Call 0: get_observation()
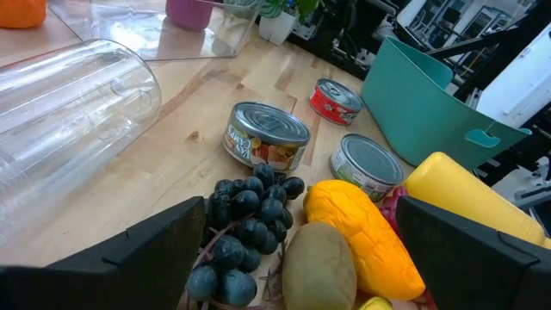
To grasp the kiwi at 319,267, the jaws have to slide right.
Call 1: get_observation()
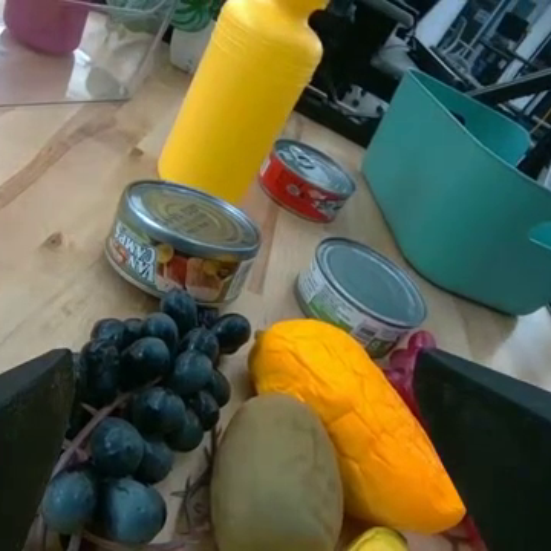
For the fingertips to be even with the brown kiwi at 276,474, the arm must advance 4.3 centimetres.
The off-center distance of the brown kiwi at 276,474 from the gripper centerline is 1.5 centimetres right.
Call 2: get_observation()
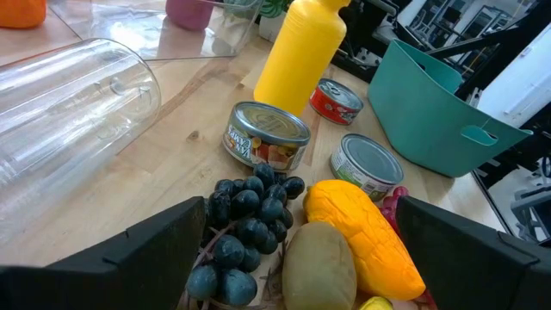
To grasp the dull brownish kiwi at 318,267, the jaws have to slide right.
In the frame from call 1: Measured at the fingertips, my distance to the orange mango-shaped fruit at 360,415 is 12.2 centimetres.
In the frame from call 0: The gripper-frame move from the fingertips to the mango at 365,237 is 5.6 centimetres right, 7.2 centimetres down and 8.0 centimetres forward.
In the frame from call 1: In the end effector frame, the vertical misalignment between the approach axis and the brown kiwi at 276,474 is 6.8 centimetres down.
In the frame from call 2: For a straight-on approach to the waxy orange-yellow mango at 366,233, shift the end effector 5.6 centimetres right and 7.0 centimetres down.
